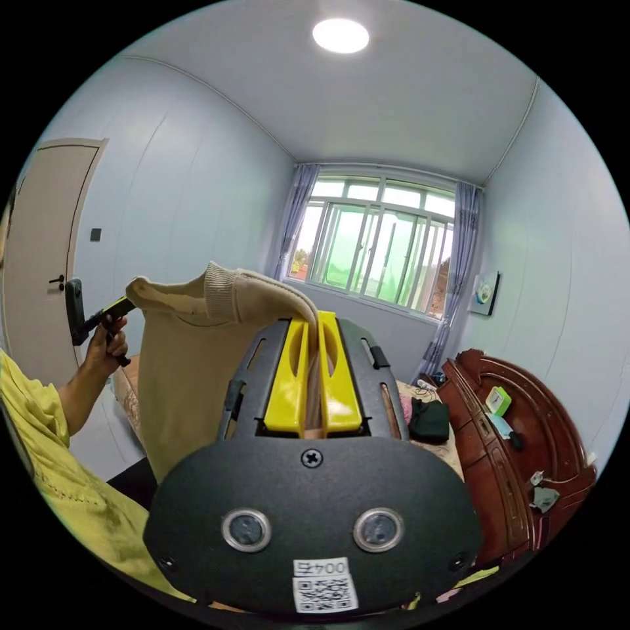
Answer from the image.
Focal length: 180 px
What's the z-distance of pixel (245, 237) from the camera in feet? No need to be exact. 8 feet
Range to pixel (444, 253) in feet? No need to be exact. 8 feet
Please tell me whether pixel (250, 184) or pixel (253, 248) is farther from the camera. pixel (253, 248)
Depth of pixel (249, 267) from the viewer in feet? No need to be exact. 9 feet
